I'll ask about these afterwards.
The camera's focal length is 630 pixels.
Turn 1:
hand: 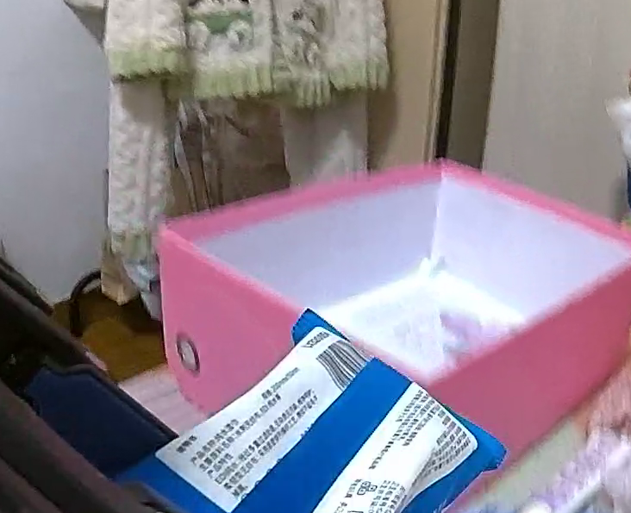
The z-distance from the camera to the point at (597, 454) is 361 mm.
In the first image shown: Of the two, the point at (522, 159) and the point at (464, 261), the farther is the point at (522, 159).
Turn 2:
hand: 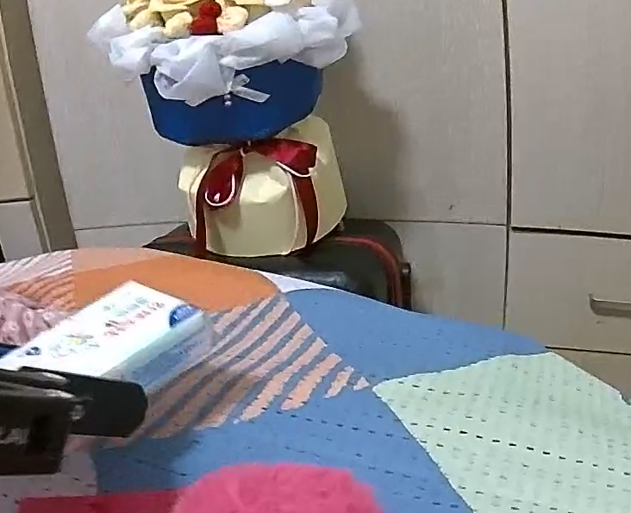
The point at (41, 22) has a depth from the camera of 934 mm.
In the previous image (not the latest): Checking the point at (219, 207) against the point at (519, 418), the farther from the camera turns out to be the point at (219, 207).
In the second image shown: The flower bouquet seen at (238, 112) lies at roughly 665 mm from the camera.
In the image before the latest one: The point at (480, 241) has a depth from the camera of 551 mm.
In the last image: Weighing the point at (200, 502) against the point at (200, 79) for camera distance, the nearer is the point at (200, 502).
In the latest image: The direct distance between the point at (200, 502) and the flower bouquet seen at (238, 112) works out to 584 mm.
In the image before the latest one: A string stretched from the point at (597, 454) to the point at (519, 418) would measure 70 mm.
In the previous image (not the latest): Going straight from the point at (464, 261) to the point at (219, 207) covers 1252 mm.
